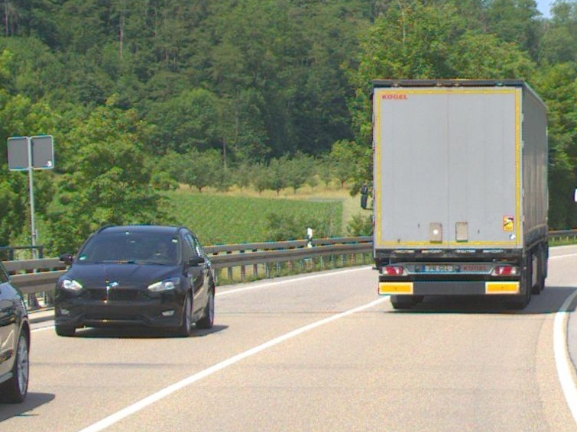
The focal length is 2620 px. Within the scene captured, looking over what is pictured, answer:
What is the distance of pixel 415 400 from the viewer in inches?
898

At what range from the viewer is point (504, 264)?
43294mm

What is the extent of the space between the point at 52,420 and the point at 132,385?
13.9 feet

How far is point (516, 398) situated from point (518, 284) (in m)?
19.9

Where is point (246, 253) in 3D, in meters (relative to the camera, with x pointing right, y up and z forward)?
(-0.99, -0.88, 61.63)

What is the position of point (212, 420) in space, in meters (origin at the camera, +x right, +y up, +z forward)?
(-0.60, -1.59, 20.43)

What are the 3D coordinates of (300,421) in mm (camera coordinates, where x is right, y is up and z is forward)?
(96, -1603, 20519)

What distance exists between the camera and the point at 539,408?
21959 mm

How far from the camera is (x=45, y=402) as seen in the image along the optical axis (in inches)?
881

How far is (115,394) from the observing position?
23503 mm

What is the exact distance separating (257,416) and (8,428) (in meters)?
2.14

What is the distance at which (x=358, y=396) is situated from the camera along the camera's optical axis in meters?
23.4

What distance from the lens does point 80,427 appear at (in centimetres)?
1960

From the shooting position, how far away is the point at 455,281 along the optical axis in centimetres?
4336

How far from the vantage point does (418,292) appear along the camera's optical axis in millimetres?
43228
